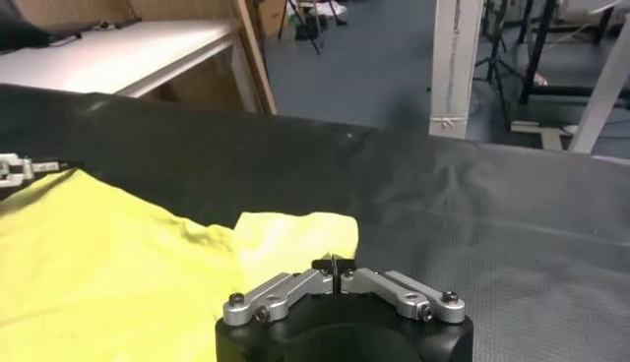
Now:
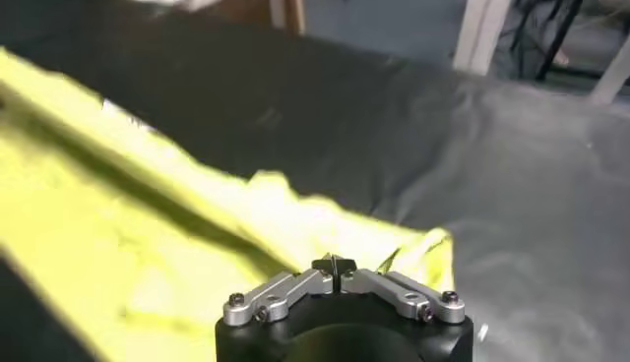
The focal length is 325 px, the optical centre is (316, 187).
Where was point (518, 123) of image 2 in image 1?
[520, 218]
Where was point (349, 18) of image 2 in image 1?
[324, 71]
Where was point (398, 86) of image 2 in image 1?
[355, 180]
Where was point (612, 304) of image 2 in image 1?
out of view
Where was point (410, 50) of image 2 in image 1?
[388, 93]
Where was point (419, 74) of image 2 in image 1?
[381, 158]
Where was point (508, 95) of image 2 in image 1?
[498, 175]
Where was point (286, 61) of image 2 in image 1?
[221, 162]
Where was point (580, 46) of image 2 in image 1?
[554, 64]
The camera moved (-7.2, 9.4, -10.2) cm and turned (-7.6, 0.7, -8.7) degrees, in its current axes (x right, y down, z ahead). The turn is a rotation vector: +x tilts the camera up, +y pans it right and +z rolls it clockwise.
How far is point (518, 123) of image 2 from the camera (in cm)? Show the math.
In image 1: (520, 218)
Lens distortion: small
Without the rotation = (520, 218) rotated by (7.6, -0.7, 8.7) degrees = (509, 205)
Parallax in y = 205 - 123 = 82 px
Pixels from centre = 205 - 187 = 18 px
Depth = (focal length · move down - pixels from centre · move ahead) / parallax = (325 · 9.4 - 18 · (-10.2)) / 82 = (3055 - (-183.6)) / 82 = 3238.6 / 82 = 39.5 cm
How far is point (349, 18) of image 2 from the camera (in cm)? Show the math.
In image 1: (324, 71)
Lens distortion: small
Without the rotation = (324, 71) rotated by (7.6, -0.7, 8.7) degrees = (342, 22)
Parallax in x = 342 - 349 = -7 px, too small to triangulate
Estimated depth ≈ 266.1 cm
